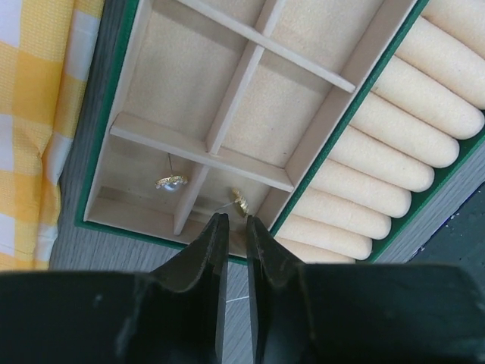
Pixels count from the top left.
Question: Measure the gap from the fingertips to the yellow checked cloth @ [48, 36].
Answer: 0.104 metres

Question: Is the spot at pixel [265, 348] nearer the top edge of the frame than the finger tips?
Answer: No

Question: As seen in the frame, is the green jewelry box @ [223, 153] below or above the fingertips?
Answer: Above

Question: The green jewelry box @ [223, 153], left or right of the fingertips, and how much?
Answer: Left by 0.005 metres

